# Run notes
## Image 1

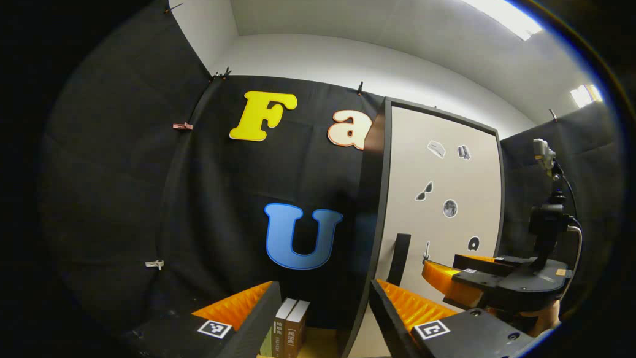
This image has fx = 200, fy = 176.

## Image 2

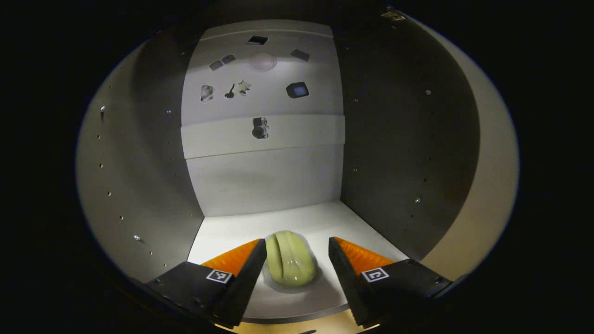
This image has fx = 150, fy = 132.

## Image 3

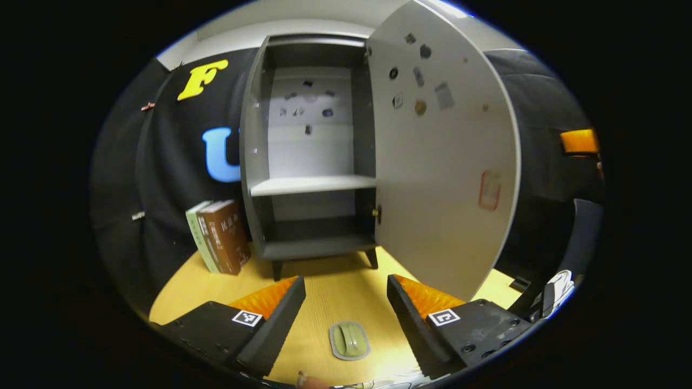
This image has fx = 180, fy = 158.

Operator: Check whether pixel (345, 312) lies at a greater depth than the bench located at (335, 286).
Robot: no
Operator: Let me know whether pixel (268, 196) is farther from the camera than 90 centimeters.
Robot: no
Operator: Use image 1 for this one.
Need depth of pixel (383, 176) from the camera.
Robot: about 42.1 centimeters
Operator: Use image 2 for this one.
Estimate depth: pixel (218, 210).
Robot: about 30.0 centimeters
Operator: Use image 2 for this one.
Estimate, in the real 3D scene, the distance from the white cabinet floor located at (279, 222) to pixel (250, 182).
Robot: about 11.4 centimeters
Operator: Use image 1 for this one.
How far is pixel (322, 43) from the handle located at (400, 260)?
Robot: about 162.4 centimeters
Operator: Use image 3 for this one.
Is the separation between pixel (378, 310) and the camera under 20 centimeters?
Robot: no
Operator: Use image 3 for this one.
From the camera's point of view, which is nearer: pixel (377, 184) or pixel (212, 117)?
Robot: pixel (377, 184)
